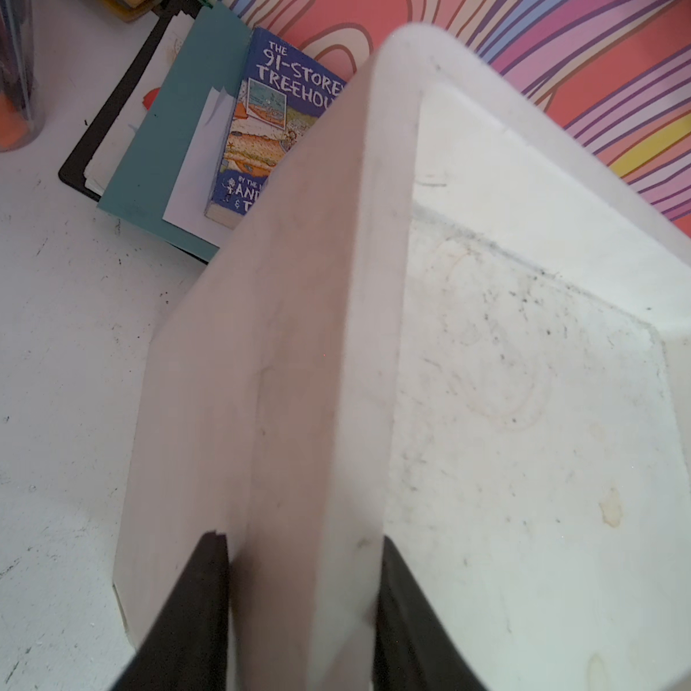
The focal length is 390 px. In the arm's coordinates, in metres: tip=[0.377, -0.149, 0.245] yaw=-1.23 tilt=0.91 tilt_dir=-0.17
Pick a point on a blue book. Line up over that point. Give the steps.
Blue book: pixel (285, 90)
Going straight down, the gripper lands at: (140, 494)
Error right in the image ≈ 0.082 m
Error up in the image ≈ 0.341 m
Image right, in the arm's axes = (cos(yaw), sin(yaw)) = (cos(-1.23), sin(-1.23)) = (0.334, -0.942)
Image up, in the arm's axes = (-sin(yaw), cos(yaw)) = (0.942, 0.334)
Move = error right · image right + error up · image up = 0.082 · (0.334, -0.942) + 0.341 · (0.942, 0.334) = (0.349, 0.037) m
Target = tip + move = (0.377, -0.149) + (0.349, 0.037) = (0.726, -0.112) m
Distance to move = √(0.349² + 0.037²) = 0.351 m
Lined up before moving (within 0.02 m)? 0.351 ≥ 0.02, so no
